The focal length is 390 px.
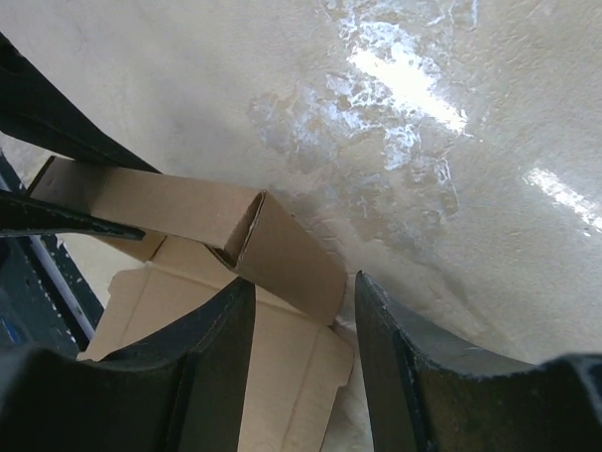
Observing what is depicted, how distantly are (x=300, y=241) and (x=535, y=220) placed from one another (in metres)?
0.091

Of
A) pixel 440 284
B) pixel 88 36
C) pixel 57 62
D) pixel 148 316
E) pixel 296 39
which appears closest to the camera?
pixel 440 284

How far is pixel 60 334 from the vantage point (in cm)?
30.7

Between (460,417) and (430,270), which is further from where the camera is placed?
(430,270)

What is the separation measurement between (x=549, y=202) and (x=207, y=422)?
142mm

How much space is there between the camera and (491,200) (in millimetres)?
157

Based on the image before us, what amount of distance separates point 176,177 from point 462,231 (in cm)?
11.6

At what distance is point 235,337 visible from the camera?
102 mm

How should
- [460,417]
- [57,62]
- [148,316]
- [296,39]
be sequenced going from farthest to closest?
[57,62] > [148,316] > [296,39] > [460,417]

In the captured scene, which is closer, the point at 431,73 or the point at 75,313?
the point at 431,73

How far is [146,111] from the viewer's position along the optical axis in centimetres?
26.5

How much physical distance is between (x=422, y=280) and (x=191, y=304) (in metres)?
0.131

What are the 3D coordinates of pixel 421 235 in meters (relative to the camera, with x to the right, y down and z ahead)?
(0.053, 0.004, 0.170)

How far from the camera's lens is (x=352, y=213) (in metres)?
0.187

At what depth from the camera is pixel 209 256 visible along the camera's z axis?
22.9cm

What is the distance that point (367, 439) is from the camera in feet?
0.593

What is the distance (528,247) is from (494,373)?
0.420 ft

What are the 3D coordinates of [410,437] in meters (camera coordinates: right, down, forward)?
(0.019, 0.036, 0.065)

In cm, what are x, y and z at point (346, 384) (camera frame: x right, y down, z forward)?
(2.2, 7.6, 18.4)

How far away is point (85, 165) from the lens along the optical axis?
0.562ft

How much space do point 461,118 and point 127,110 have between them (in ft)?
0.732

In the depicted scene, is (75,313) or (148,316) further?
(75,313)

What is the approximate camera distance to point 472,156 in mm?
161
